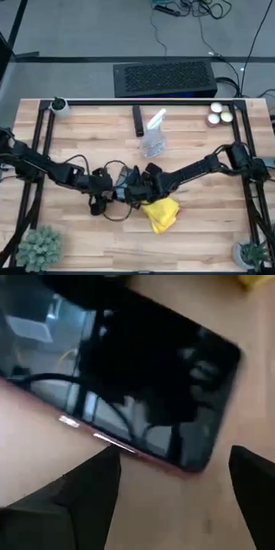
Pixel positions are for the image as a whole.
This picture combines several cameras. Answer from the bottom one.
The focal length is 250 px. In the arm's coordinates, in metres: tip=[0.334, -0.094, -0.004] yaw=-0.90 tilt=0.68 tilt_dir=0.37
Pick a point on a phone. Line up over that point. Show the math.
Phone: at (130, 383)
Spot straight below the gripper: (177, 458)
Gap right in the image ≈ -0.023 m
Gap up in the image ≈ 0.031 m
Image right, in the arm's axes = (cos(yaw), sin(yaw)) = (cos(-0.90), sin(-0.90)) = (0.622, -0.783)
Image up, in the arm's axes = (-sin(yaw), cos(yaw)) = (0.783, 0.622)
Move = gap right × image right + gap up × image up = -0.023 × (0.622, -0.783) + 0.031 × (0.783, 0.622) = (0.010, 0.037) m
New position = tip + move = (0.334, -0.094) + (0.010, 0.037) = (0.344, -0.057) m
Distance to move = √(0.010² + 0.037²) = 0.038 m
Lined up before moving (within 0.02 m)? 0.038 ≥ 0.02, so no
